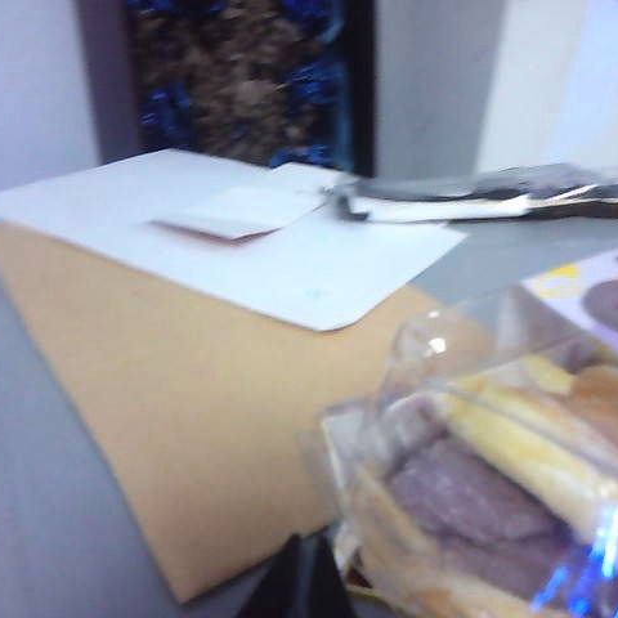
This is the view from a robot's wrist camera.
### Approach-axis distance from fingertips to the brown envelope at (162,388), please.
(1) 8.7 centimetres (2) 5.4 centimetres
(1) 8.7 centimetres

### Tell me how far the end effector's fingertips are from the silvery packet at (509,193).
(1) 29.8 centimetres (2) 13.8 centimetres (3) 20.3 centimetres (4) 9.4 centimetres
(1) 29.8 centimetres

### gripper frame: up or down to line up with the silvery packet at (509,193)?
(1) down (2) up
(1) down

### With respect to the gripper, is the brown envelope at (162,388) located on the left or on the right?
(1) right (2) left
(2) left

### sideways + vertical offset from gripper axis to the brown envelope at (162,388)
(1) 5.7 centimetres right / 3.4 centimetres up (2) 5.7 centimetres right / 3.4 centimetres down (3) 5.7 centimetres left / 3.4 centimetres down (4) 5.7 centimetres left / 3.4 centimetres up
(3) 5.7 centimetres left / 3.4 centimetres down

